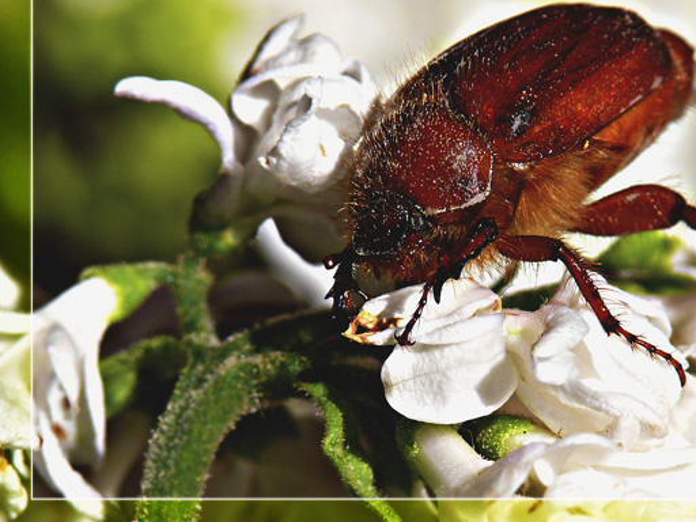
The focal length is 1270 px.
- So how far away from us is the beetle at [519, 155] in this picture in centimeters? Spell it out.
- Three centimetres.
- Estimate depth: point [529, 89]. Report lengths in centimeters. Spell it out.
- Three centimetres.
- How far is it from point [487, 423] over to point [261, 201] in centimeters? Spell it out.
- One centimetre.
